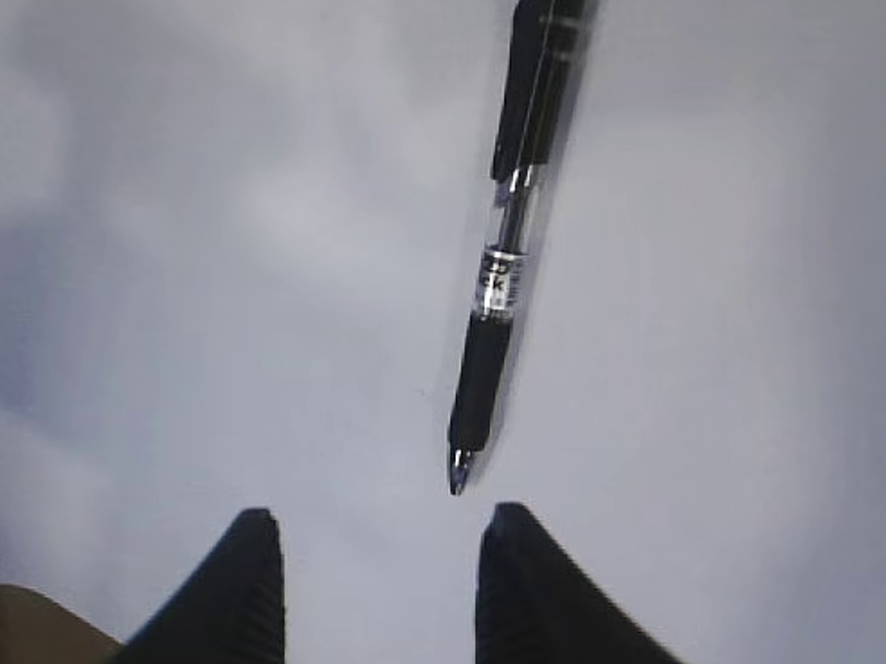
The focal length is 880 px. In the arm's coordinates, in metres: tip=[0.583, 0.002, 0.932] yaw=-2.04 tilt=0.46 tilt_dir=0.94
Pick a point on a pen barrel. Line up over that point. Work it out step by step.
Pen barrel: pixel (488, 335)
Spot straight below the gripper: (580, 288)
Gap right in the picture: about -0.021 m
Gap up in the picture: about -0.013 m
Picture right, in the arm's axes = (cos(yaw), sin(yaw)) = (cos(-2.04), sin(-2.04)) = (-0.452, -0.892)
Picture up, in the arm's axes = (-sin(yaw), cos(yaw)) = (0.892, -0.452)
Move = gap right * picture right + gap up * picture up = -0.021 * (-0.452, -0.892) + (-0.013) * (0.892, -0.452) = (-0.002, 0.025) m
New position = tip + move = (0.583, 0.002) + (-0.002, 0.025) = (0.581, 0.027) m
Length of the move = sqrt((-0.002)^2 + 0.025^2) = 0.025 m
Lined up before moving (within 0.02 m)? 0.025 >= 0.02, so no
